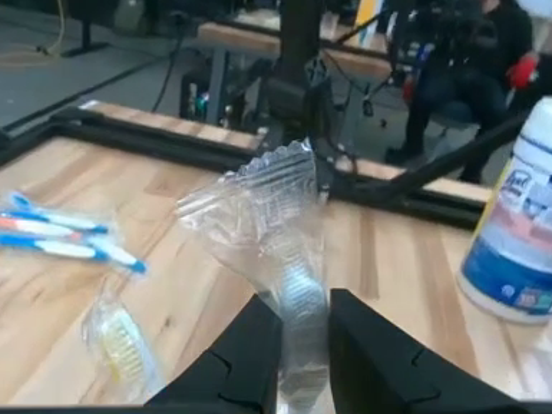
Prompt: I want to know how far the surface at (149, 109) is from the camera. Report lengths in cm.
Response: ~333.8 cm

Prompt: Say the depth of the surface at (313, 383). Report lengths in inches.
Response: ~4.2 in

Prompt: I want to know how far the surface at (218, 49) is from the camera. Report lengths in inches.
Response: ~73.9 in

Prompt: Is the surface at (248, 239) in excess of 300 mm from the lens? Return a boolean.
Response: False

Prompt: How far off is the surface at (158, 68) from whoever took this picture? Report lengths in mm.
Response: ~4306 mm

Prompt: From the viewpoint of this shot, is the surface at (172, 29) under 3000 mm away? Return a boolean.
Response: False

